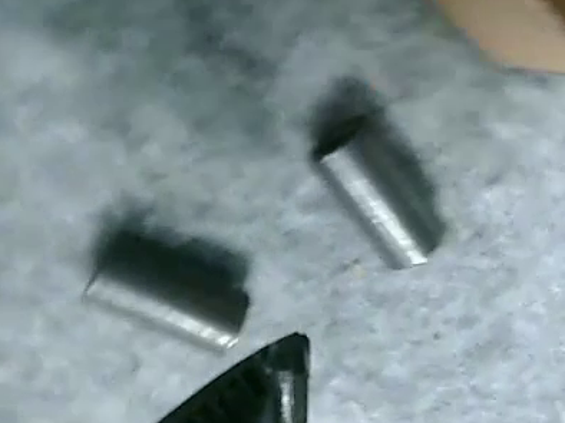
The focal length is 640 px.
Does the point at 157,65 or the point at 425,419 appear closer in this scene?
the point at 157,65

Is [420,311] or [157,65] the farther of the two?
[420,311]

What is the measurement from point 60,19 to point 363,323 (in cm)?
10.2

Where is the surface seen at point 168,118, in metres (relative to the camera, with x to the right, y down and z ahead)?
(-0.026, -0.021, 0.152)

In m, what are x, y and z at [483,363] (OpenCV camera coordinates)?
(0.058, 0.044, 0.182)

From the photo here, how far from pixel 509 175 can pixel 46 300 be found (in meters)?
0.120

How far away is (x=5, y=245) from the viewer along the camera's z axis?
0.510ft

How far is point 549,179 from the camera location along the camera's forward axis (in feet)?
0.555

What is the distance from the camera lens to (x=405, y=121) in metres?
0.159

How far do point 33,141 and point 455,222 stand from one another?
103 millimetres

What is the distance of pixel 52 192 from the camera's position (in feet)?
0.503

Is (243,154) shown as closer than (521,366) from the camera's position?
Yes

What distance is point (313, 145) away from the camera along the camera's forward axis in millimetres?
158

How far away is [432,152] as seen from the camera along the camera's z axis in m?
0.162

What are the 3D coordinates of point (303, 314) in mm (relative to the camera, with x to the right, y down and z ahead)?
(5, 27, 170)

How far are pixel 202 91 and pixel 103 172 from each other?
0.096 ft

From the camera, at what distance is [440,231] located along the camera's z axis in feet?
0.505

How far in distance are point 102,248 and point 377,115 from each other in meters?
0.073

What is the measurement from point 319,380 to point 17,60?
0.106 metres

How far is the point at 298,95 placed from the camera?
0.154 m

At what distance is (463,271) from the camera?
0.173 m
